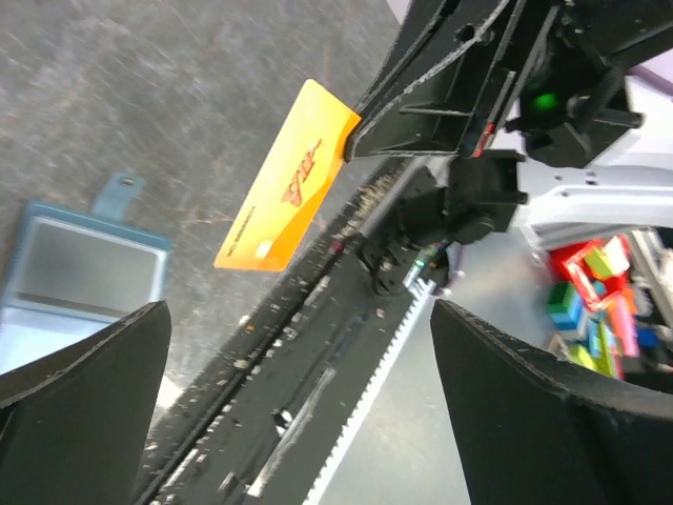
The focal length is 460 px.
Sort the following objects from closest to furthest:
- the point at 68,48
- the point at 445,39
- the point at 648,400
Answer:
the point at 648,400, the point at 445,39, the point at 68,48

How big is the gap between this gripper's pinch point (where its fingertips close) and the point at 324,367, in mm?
308

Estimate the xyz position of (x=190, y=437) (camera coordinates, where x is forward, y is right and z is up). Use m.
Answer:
(0.344, -0.113, -0.143)

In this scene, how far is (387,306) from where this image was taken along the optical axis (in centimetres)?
52.1

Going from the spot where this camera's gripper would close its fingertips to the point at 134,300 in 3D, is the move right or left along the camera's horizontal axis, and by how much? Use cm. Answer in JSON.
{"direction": "left", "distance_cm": 13.7}

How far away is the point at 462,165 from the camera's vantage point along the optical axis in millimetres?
484

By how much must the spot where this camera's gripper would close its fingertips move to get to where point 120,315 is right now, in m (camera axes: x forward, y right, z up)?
(0.167, -0.143, -0.026)

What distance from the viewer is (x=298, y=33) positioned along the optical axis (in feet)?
1.731

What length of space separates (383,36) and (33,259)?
0.547 m

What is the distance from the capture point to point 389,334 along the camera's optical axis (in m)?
0.515

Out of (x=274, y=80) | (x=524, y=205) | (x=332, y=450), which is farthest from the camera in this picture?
(x=274, y=80)

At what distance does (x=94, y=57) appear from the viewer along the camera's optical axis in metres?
0.353

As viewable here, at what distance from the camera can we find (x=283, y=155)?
0.189 m

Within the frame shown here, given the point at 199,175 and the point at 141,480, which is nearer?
the point at 141,480

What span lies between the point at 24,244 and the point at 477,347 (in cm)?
30.0

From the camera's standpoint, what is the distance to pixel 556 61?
0.307m

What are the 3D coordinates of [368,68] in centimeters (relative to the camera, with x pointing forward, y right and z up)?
(60.8, 4.2, 24.4)

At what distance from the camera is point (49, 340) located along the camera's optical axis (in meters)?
0.282

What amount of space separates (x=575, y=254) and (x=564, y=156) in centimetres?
53.1

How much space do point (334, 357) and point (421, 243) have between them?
186 mm

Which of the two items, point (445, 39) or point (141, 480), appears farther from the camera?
point (141, 480)

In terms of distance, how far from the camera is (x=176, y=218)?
37.3 cm

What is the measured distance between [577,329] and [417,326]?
15.45 inches

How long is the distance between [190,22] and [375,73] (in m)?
0.271

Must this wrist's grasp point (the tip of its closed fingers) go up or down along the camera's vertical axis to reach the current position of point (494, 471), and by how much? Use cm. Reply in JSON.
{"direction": "down", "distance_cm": 3.0}

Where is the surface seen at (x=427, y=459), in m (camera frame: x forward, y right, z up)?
(0.513, 0.101, -0.231)

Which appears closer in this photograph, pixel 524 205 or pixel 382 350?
pixel 524 205
